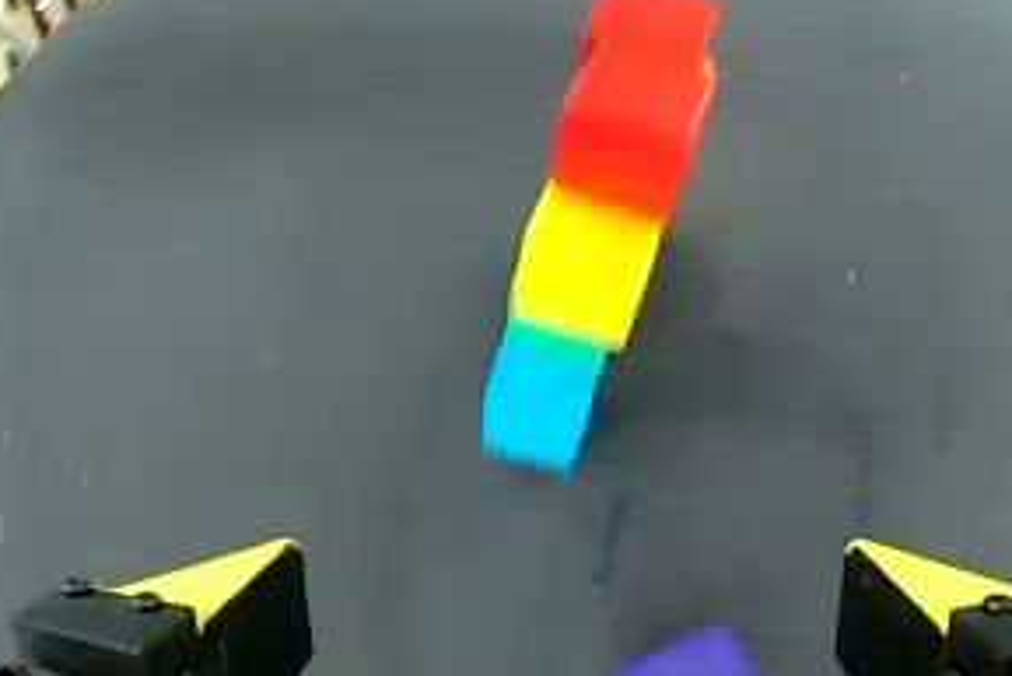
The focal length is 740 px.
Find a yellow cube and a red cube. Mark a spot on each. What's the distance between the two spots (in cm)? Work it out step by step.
Yellow cube: pixel (590, 250), depth ≈ 17.4 cm
Red cube: pixel (635, 110), depth ≈ 16.0 cm
Difference in the image plane ≈ 3.2 cm
Depth difference = 17.4 - 16.0 = 1.4 cm
Distance = √(difference in the image plane² + depth difference²) = √(3.2² + 1.4²) = 3.5 cm
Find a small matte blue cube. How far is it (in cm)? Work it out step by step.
Pixel: (544, 387)
Edge pixels: (488, 383), (588, 415)
Span in pixels = √((588 - 488)² + (415 - 383)²) = 105 px
True span ≈ 3.0 cm
Distance from the camera = focal length · true span / span in pixels = 740 · 3.0 / 105 = 21.1 cm
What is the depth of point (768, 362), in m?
0.27
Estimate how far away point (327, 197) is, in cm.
28.5
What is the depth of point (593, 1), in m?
0.39
